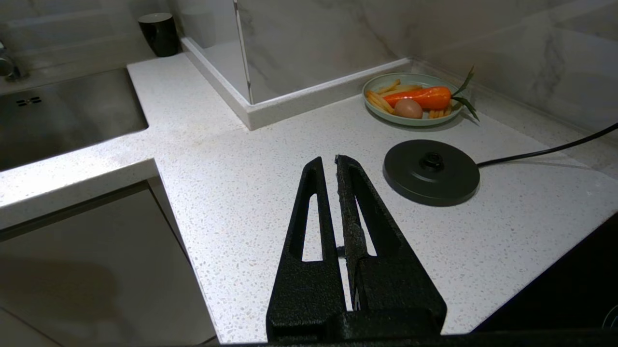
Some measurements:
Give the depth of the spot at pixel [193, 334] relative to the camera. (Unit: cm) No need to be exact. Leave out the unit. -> 90
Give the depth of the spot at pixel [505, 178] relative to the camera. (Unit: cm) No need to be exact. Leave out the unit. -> 46
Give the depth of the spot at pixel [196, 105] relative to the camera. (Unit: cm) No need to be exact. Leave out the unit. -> 66
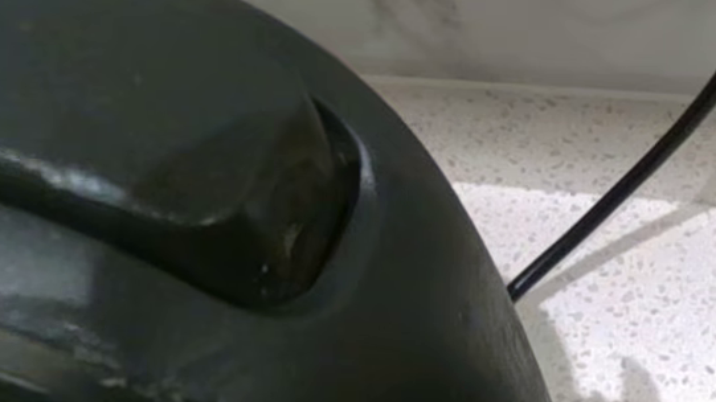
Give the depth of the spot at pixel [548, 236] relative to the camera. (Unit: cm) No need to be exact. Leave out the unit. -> 33
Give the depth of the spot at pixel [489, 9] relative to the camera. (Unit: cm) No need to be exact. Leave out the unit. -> 31
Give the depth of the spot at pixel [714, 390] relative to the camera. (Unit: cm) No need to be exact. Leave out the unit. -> 27
